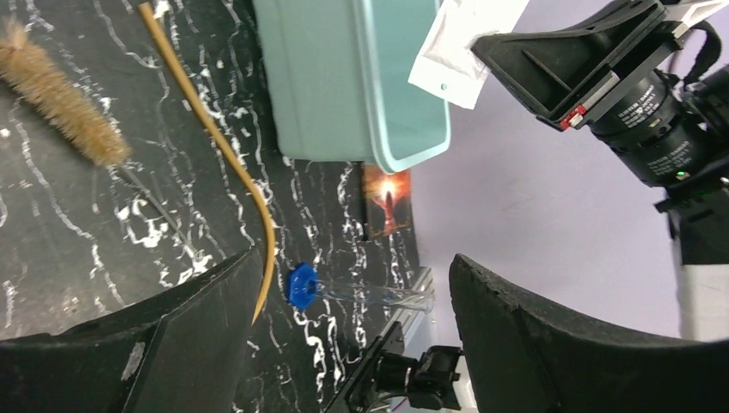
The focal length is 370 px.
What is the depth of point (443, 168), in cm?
74.5
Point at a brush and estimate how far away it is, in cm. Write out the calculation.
Position in the image: (36, 79)
Edges: (40, 113), (71, 84)
Apparent size = sqrt((71 - 40)^2 + (113 - 84)^2) = 42 px
Actual size ≈ 2.5 cm
Depth = focal length * actual size / apparent size = 370 * 2.5 / 42 = 22.0 cm
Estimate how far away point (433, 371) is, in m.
0.55
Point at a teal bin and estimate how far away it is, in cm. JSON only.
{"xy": [352, 115], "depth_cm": 34.5}
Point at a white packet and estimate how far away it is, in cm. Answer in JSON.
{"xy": [449, 72], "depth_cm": 28.7}
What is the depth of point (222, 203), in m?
0.35
